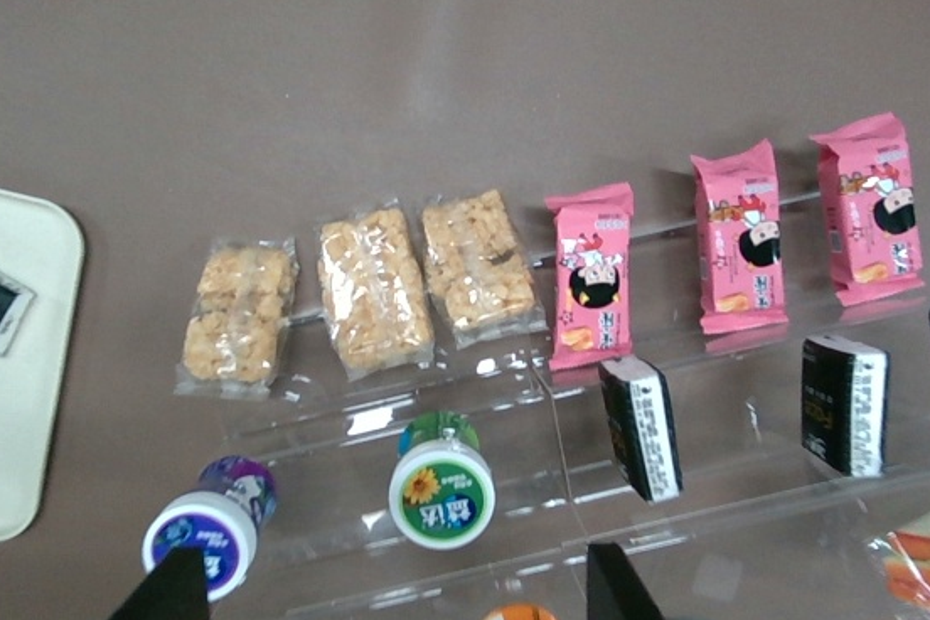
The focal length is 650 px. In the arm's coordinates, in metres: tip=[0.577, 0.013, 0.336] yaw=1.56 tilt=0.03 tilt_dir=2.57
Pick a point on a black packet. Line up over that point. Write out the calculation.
Black packet: pixel (846, 373)
Going straight down, the gripper lands at: (426, 360)
Gap right in the picture ≈ 0.239 m
Gap up in the picture ≈ 0.001 m
Picture right, in the arm's axes = (cos(yaw), sin(yaw)) = (cos(1.56), sin(1.56)) = (0.011, 1.000)
Picture up, in the arm's axes = (-sin(yaw), cos(yaw)) = (-1.000, 0.011)
Move = gap right × picture right + gap up × picture up = 0.239 × (0.011, 1.000) + 0.001 × (-1.000, 0.011) = (0.002, 0.239) m
Goal = tip + move = (0.577, 0.013) + (0.002, 0.239) = (0.579, 0.252) m
Length of the move = √(0.002² + 0.239²) = 0.239 m
Lined up before the move (within 0.02 m)? 0.239 ≥ 0.02, so no
